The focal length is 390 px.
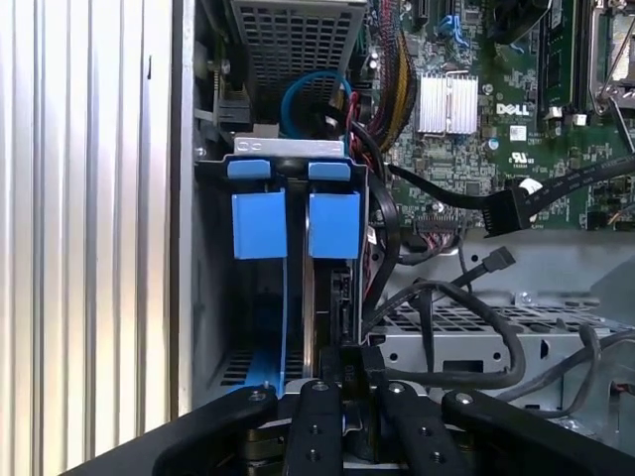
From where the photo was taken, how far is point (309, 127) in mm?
230

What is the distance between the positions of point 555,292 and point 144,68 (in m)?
0.377

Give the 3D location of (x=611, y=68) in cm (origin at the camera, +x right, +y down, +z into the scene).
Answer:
(22.9, -13.5, 30.3)

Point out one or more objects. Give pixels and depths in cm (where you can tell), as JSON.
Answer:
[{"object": "disk", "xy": [335, 297], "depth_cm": 16.6}, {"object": "small plug", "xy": [497, 261], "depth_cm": 27.3}, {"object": "wider connector", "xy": [511, 206], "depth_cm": 12.5}, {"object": "green motherboard", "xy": [475, 119], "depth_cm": 29.3}, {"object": "bare blue rail", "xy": [283, 326]}]

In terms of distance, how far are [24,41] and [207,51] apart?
231 millimetres

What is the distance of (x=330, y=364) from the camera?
0.468 feet

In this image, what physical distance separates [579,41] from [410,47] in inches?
4.98

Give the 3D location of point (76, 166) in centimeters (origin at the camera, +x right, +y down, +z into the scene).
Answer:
(-18.8, -5.9, 30.3)

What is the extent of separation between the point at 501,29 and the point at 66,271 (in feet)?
1.198

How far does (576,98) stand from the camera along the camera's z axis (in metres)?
0.289

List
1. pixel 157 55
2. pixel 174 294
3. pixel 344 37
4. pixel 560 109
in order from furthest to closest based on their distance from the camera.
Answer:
pixel 157 55 > pixel 560 109 > pixel 344 37 > pixel 174 294

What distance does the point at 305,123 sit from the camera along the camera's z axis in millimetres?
230

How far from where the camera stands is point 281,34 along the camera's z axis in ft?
0.560

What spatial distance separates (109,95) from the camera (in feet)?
0.996

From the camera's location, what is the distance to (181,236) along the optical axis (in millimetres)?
145

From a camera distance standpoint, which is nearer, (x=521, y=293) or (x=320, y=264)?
(x=320, y=264)

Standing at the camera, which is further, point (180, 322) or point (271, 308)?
point (271, 308)

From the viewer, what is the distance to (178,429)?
0.091 metres
